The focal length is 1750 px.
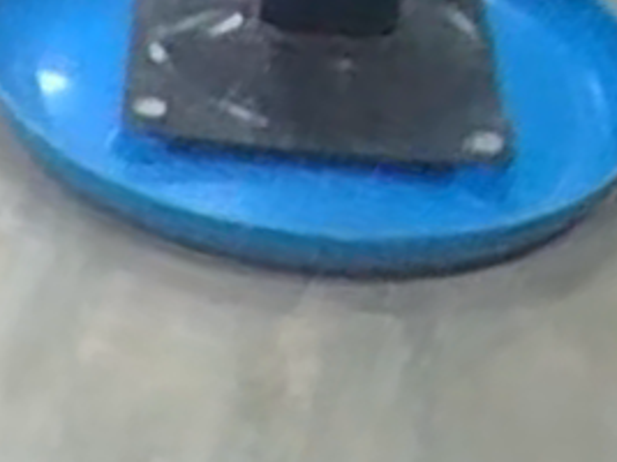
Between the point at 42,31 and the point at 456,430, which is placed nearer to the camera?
the point at 456,430

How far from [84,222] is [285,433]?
134mm

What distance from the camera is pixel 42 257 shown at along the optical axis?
0.663 m

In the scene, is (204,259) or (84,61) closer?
(204,259)

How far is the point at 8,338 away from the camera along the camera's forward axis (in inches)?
24.70

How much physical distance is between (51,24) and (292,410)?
0.806 feet

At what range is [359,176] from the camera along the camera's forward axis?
71.9 cm

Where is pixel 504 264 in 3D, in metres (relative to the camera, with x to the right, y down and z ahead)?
(0.077, 0.013, 0.702)

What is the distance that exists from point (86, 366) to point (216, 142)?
0.139 m

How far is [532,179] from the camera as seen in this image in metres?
0.725

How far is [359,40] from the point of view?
0.768 meters

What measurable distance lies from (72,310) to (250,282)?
72 mm

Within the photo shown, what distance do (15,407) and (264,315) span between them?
11.2 cm

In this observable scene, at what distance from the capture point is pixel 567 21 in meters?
0.821

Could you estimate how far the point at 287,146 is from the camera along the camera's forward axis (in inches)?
28.68

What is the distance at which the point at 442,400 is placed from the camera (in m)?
0.630

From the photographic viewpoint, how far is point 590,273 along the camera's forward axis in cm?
72.1

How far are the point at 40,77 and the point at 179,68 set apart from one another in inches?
2.39

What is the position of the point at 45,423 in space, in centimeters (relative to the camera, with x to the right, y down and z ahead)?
(-9.0, 6.6, 59.5)

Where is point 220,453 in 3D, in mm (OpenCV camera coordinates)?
(-30, 76, 598)
